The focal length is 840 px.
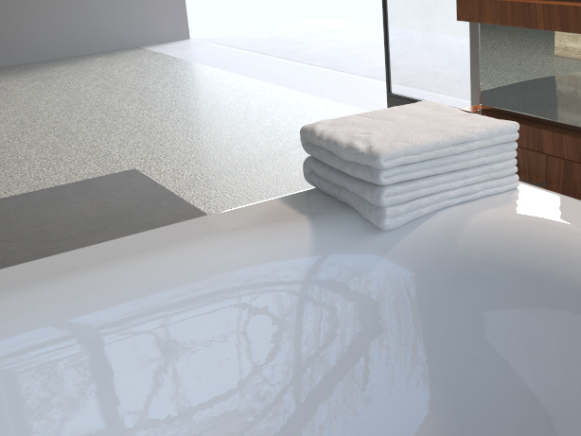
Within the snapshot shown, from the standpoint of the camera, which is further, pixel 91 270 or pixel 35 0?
pixel 35 0

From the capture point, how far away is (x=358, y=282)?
4.80 ft

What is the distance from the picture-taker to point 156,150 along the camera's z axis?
13.1ft

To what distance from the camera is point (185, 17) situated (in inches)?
295

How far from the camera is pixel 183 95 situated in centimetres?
518

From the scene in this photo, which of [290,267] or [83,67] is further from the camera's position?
[83,67]

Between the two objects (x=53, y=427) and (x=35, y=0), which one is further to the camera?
(x=35, y=0)

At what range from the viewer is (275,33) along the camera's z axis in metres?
7.46

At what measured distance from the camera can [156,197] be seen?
10.9 ft

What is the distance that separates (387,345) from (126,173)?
2.41m

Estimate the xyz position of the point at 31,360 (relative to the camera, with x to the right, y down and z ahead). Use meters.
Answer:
(-0.38, 0.21, 1.27)

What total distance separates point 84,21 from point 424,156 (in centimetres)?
616

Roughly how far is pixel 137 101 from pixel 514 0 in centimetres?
296

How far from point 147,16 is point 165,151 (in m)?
3.72

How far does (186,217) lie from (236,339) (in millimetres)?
1701

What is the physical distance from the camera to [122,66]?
638cm

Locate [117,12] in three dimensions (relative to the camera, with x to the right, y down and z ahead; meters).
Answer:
(-1.48, -1.76, 7.18)

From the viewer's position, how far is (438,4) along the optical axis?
622cm

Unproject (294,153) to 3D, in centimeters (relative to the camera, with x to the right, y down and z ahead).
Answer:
(2, -29, 374)

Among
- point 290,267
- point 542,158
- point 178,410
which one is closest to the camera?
point 178,410

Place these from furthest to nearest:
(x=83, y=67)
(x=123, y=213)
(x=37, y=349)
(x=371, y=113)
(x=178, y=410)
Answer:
1. (x=83, y=67)
2. (x=123, y=213)
3. (x=371, y=113)
4. (x=178, y=410)
5. (x=37, y=349)

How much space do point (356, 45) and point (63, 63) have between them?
2338 millimetres

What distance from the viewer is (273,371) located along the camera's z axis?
143cm
